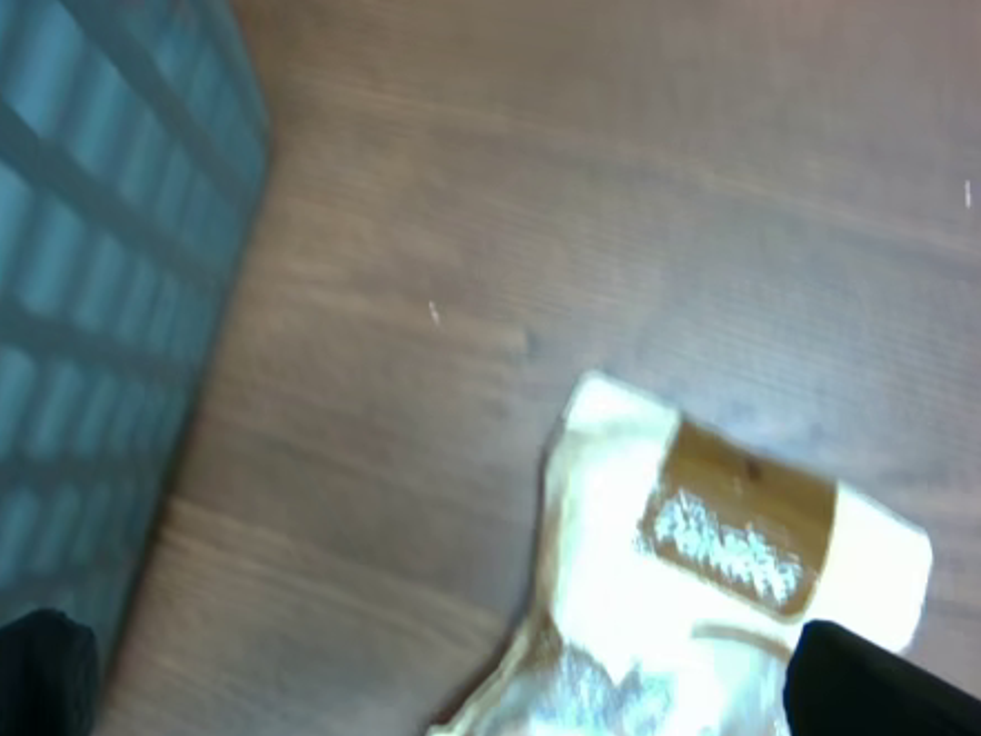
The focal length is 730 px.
Is the target, the brown Pantree pouch, left or right of where the fingers are? Tell me briefly.
=> From what I can see, right.
Guess how far the brown Pantree pouch is from the lens. Measure in centimetres. Tell me briefly.
=> Close to 28.1 centimeters.
